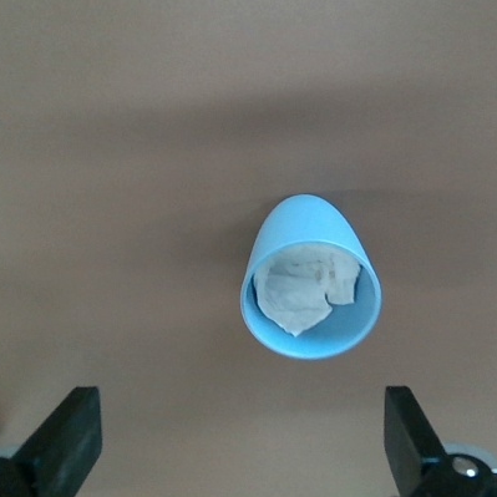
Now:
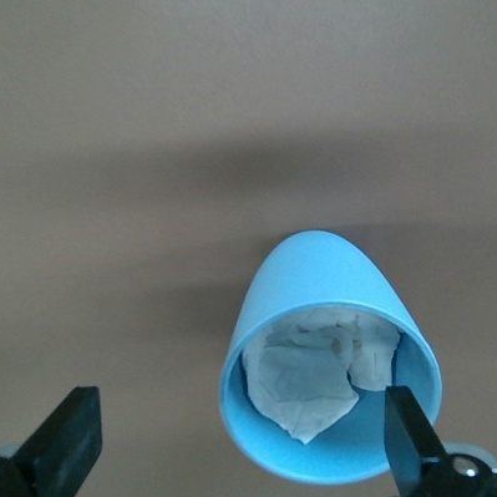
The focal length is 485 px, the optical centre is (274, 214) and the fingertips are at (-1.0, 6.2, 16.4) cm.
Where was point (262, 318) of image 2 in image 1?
[268, 251]
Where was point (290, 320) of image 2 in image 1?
[287, 255]
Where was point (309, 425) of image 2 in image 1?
[298, 325]
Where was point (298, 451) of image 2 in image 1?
[291, 340]
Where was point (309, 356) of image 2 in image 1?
[299, 282]
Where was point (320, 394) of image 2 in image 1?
[306, 306]
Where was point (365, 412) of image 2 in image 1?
[335, 318]
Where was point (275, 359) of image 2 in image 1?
[276, 284]
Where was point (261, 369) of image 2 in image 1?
[266, 289]
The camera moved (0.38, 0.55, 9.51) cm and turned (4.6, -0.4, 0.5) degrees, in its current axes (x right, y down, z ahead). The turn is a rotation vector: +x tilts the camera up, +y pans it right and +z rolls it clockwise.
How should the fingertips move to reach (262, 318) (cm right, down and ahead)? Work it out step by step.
In image 1: (268, 251)
Lens distortion: small
Corrected for the turn = (268, 251) rotated by (-4.6, 0.4, -0.5) degrees = (272, 291)
Shift in y = 291 − 318 = -27 px
Pixels from centre = 291 − 214 = 77 px
Depth = (focal length × move down − pixels from centre × move ahead) ÷ shift = (485 × 0.55 − 77 × 9.51) ÷ (-27) = (266.75 − 732.27) ÷ (-27) = -465.52 ÷ (-27) = 17.2 cm
Right of the camera = (x − centre x) × depth ÷ focal length = (262 − 274) × 17.2 ÷ 485 = -0.4 cm
Down from the camera = (y − centre y) × depth ÷ focal length = (318 − 214) × 17.2 ÷ 485 = 3.7 cm
Offset = (right, down, depth) − fingertips = (-0.4, 3.7, 17.2) − (-1.0, 6.2, 16.4) = (0.6, -2.5, 0.8) cm
Would closing now pinch that exact spot? no
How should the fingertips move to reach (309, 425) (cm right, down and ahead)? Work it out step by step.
In image 1: (298, 325)
Lens distortion: small
Corrected for the turn = (298, 325) rotated by (-4.6, 0.4, -0.5) degrees = (303, 367)
Shift in y = 367 − 425 = -58 px
Pixels from centre = 367 − 214 = 153 px
Depth = (focal length × move down − pixels from centre × move ahead) ÷ shift = (485 × 0.55 − 153 × 9.51) ÷ (-58) = (266.75 − 1455.03) ÷ (-58) = -1188.28 ÷ (-58) = 20.5 cm
Right of the camera = (x − centre x) × depth ÷ focal length = (309 − 274) × 20.5 ÷ 485 = 1.5 cm
Down from the camera = (y − centre y) × depth ÷ focal length = (425 − 214) × 20.5 ÷ 485 = 8.9 cm
Offset = (right, down, depth) − fingertips = (1.5, 8.9, 20.5) − (-1.0, 6.2, 16.4) = (2.5, 2.7, 4.1) cm
Would closing now pinch that exact spot? no
